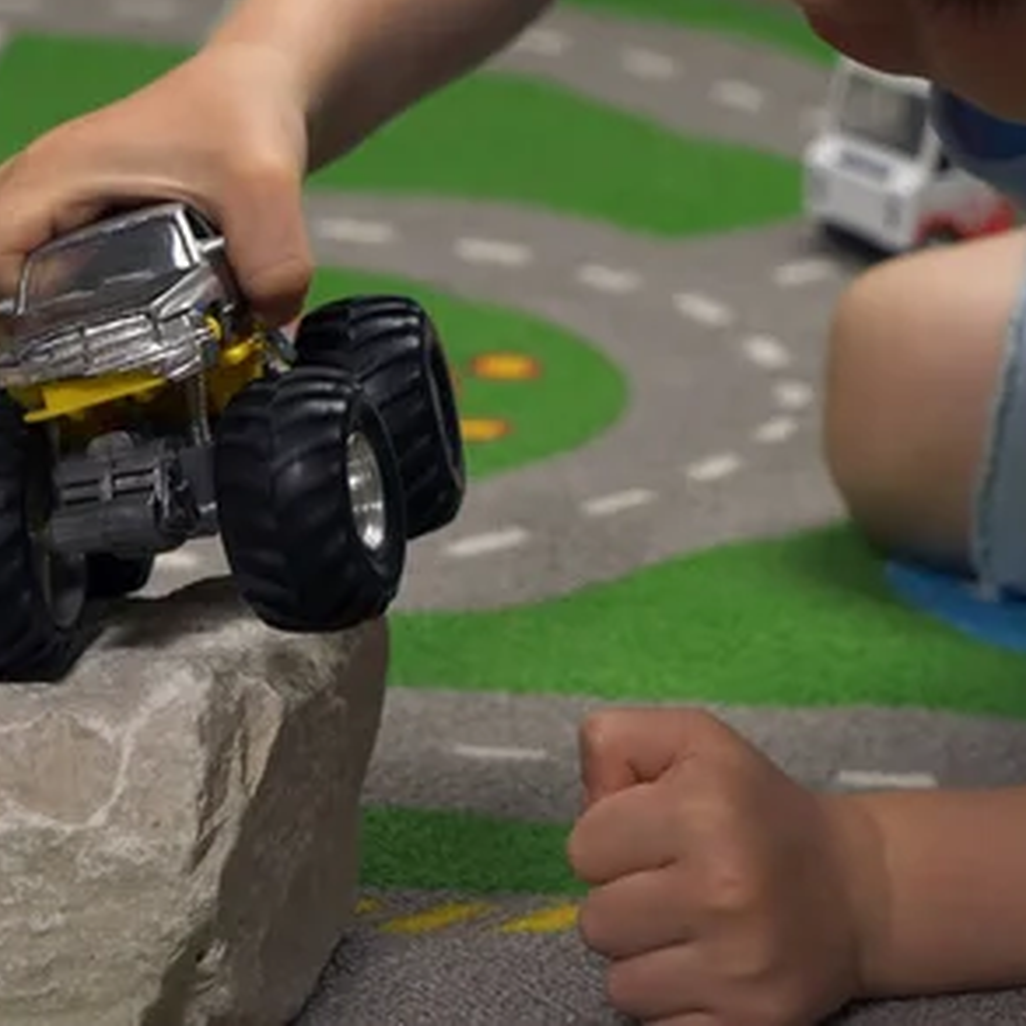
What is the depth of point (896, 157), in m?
1.15
